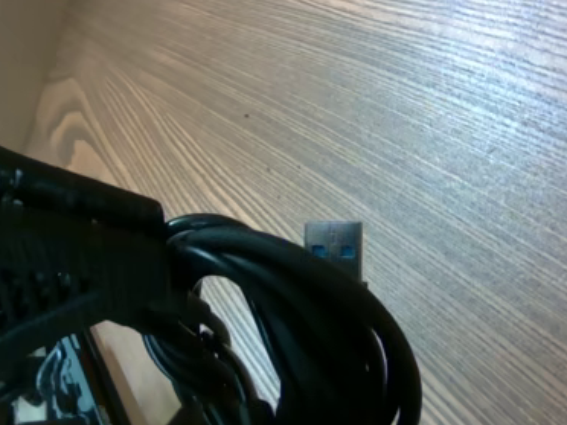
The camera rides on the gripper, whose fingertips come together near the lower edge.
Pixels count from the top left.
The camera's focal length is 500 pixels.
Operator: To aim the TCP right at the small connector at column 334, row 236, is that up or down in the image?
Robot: up
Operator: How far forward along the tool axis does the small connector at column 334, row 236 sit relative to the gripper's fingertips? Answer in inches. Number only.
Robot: 0.8
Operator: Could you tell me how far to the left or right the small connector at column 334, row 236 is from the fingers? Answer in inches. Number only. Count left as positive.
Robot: -0.7
